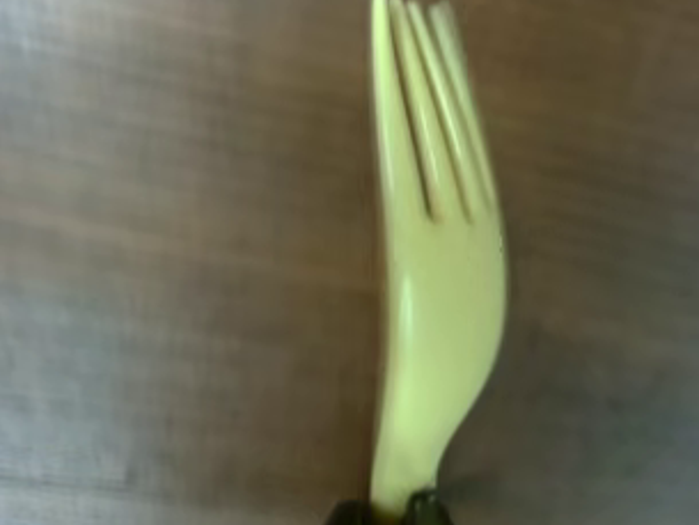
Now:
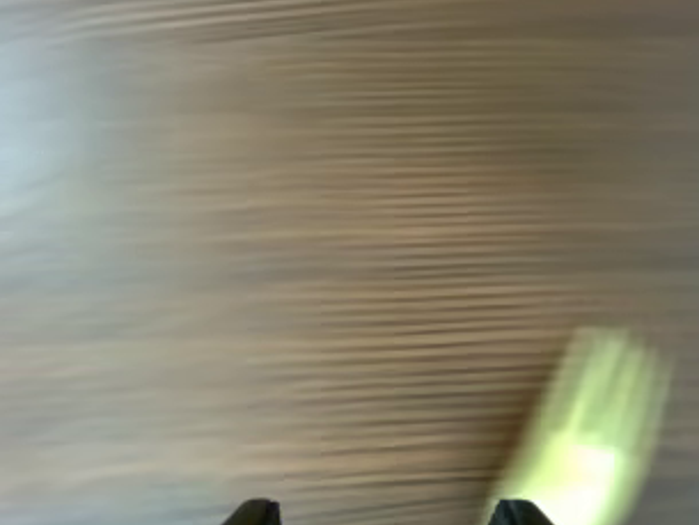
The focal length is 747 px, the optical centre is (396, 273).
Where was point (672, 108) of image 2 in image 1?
out of view
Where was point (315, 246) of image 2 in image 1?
out of view
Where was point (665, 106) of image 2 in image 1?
out of view
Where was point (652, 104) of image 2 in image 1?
out of view
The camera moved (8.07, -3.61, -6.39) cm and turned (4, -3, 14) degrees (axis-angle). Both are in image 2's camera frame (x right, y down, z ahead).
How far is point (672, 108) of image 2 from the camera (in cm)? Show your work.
In image 1: out of view, so can't triangulate
Depth by eye ≈ 16.3 cm
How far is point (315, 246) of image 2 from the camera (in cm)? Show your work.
In image 1: out of view, so can't triangulate
Depth by eye ≈ 16.0 cm
